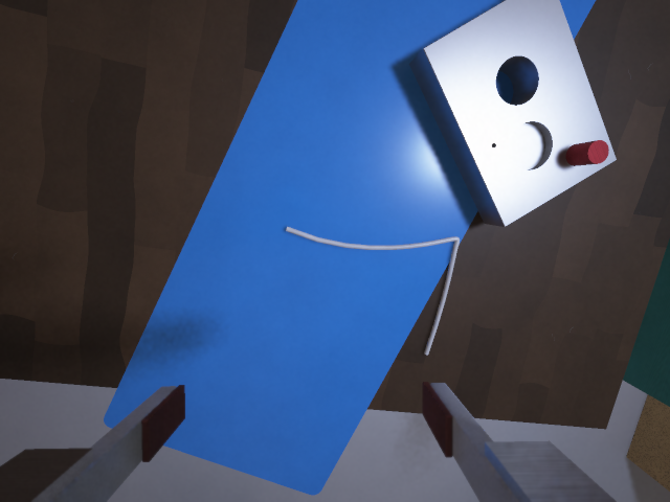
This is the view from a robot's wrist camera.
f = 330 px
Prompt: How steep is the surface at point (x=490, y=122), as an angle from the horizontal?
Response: 0 deg

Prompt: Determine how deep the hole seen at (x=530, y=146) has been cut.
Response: 9 mm

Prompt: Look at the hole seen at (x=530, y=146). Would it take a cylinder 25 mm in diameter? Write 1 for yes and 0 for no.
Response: 1

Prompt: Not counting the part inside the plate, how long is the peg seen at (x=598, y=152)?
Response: 23 mm

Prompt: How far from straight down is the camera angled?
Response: 12 deg

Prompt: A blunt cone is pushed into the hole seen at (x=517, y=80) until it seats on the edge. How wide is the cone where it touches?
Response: 39 mm

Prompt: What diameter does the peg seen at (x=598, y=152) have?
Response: 19 mm

